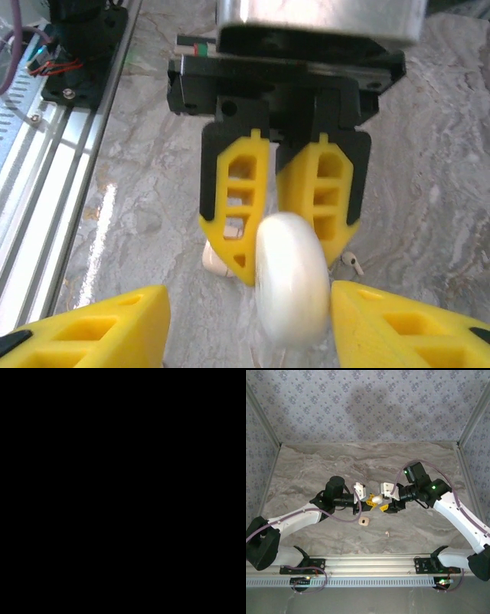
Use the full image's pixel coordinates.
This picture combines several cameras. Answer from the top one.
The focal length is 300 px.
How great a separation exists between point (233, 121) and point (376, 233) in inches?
12.68

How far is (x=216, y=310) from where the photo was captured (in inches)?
12.03

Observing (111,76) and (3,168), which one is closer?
(3,168)

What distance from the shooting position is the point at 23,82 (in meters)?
0.39

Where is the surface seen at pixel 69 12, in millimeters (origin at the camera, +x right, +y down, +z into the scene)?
(-204, -199, 341)

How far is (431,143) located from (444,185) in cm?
7.2

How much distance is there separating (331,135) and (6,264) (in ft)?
1.12

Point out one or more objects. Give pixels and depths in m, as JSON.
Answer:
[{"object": "case", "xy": [292, 295], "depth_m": 0.092}, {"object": "puck", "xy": [290, 280], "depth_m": 0.093}]

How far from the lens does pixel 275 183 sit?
0.38m

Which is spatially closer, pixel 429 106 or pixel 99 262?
pixel 99 262

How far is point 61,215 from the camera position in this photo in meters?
0.33

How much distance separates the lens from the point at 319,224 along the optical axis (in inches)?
5.07

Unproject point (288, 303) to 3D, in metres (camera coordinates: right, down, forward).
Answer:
(0.013, 0.037, 0.093)

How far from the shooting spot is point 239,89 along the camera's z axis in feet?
0.39

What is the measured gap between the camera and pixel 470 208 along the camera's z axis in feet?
1.35

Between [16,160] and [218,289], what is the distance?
27.6 cm

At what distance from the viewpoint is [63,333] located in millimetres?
65

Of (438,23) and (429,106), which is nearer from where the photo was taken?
(429,106)
